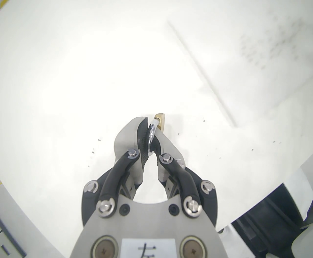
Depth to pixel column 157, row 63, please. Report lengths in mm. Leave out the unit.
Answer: 177
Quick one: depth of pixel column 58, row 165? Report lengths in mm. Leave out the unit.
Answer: 200
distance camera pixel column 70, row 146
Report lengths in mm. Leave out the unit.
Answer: 195
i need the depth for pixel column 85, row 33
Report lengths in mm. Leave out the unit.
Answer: 177
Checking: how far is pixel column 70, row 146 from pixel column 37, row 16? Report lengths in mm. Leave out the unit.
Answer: 242
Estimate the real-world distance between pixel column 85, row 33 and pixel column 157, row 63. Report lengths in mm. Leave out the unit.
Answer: 129
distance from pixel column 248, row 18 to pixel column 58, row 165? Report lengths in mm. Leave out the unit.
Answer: 402
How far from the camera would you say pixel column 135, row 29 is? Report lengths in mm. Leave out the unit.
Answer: 174
